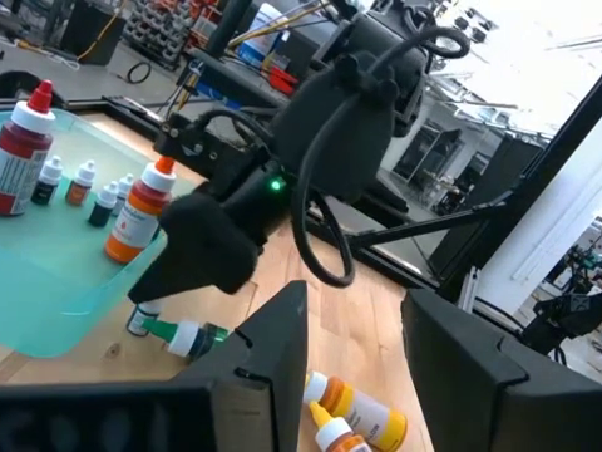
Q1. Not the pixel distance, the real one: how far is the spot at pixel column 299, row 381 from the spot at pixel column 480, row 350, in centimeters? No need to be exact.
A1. 4 centimeters

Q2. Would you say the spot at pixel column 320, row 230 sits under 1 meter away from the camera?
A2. yep

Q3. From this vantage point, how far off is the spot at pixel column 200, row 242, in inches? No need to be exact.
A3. 10 inches

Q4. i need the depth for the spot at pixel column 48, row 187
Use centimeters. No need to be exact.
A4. 42 centimeters

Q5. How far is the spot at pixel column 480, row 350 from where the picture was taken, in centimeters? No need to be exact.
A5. 7 centimeters

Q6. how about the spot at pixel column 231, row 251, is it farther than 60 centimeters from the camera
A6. nope

